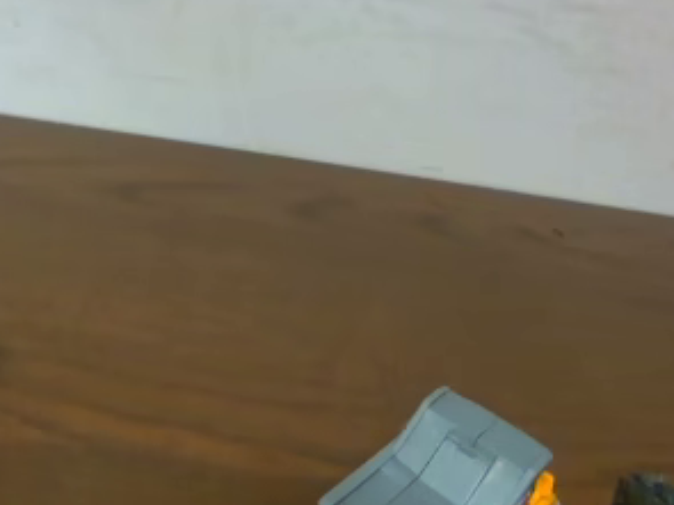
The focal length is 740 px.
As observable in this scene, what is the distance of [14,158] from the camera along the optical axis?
0.53 meters

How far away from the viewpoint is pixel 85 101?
579 mm

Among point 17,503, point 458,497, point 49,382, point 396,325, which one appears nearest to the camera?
point 458,497

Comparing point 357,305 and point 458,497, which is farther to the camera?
point 357,305

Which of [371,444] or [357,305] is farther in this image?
[357,305]

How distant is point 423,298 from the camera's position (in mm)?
463

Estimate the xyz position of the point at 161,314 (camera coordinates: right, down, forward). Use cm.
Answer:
(-9.8, 3.4, 40.5)

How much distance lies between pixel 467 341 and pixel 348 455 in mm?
122

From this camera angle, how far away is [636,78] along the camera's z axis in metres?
0.57

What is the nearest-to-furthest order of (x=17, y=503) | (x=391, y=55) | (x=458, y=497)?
(x=458, y=497) < (x=17, y=503) < (x=391, y=55)

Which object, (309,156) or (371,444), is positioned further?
(309,156)

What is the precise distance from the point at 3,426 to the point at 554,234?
0.41 m

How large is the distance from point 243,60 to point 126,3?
0.10 m

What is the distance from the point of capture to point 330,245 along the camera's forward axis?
0.50 meters

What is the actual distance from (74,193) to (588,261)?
1.190 feet

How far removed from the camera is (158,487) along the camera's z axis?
30.5cm

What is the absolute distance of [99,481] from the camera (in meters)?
0.30

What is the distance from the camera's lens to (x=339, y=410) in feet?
1.20

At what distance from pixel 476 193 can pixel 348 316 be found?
8.58 inches

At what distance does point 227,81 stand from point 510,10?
0.21 m

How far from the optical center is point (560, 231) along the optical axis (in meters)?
0.57

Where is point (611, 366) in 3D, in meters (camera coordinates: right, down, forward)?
(0.152, 0.064, 0.435)

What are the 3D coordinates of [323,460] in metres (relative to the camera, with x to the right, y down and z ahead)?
(-0.007, 0.094, 0.335)
